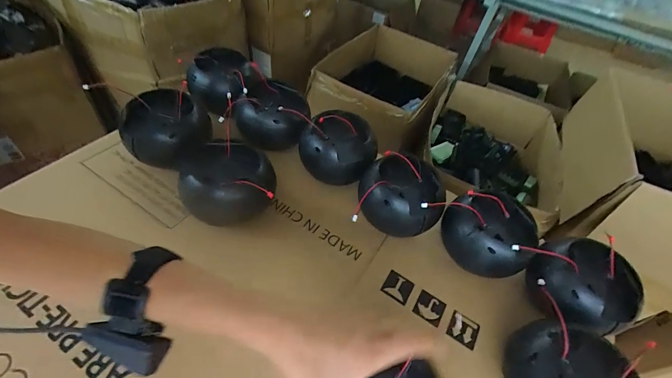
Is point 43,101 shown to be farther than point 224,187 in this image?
Yes

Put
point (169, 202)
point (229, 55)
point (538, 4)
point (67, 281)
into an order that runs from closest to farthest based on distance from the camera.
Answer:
point (67, 281)
point (169, 202)
point (229, 55)
point (538, 4)

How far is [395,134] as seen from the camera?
3.693 ft

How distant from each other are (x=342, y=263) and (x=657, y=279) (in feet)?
2.57

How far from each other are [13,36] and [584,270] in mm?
1410

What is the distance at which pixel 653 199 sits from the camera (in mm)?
652

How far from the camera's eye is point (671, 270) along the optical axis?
721 millimetres

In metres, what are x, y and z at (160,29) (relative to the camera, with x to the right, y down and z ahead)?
(-0.556, -0.504, 1.025)

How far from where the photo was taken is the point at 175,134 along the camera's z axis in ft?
1.62

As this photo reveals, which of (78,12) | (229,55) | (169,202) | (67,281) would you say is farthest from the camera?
(78,12)

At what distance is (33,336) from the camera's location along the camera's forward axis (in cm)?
35.7

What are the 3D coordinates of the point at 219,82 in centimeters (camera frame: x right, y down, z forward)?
(-21.8, -19.9, 60.7)

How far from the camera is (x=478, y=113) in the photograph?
1.39 metres

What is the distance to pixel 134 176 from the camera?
1.721 ft

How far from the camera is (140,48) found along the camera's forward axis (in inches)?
38.21

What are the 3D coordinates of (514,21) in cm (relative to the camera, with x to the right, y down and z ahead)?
(124.5, -117.2, 225.8)

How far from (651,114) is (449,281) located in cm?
181.6

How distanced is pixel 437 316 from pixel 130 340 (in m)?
0.36

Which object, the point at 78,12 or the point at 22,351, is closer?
the point at 22,351

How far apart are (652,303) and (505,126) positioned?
0.83m

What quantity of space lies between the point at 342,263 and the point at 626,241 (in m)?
0.68

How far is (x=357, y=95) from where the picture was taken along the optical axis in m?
1.11

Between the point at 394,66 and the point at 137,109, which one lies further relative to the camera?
the point at 394,66
